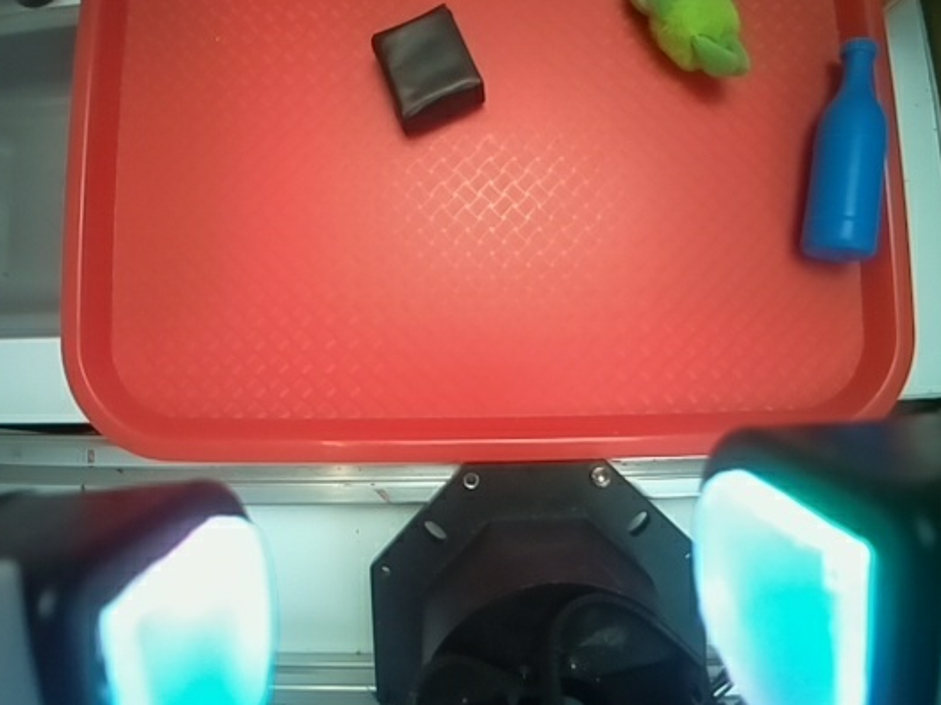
Give the pixel coordinates of the green animal.
<688, 8>

Point to a red tray.
<484, 427>

The black rectangular block — how wide is it in reality?
Something like 45 mm.

Locate a blue plastic bottle with one point.
<843, 159>

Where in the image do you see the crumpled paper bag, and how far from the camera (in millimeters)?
This photo doesn't show any crumpled paper bag.

